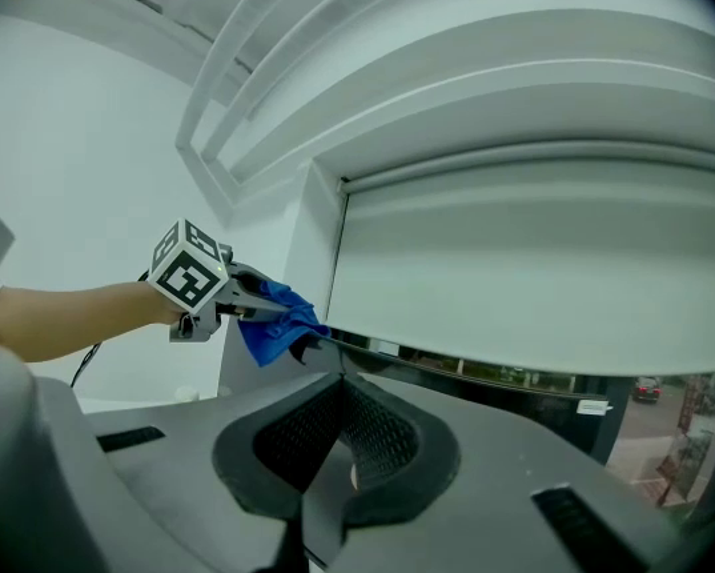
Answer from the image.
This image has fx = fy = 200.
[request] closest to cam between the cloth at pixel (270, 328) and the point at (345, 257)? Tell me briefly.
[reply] the cloth at pixel (270, 328)
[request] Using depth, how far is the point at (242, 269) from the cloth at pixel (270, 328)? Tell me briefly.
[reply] approx 0.102 m
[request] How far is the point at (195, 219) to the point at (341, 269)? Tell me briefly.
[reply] My estimate is 1.018 m.
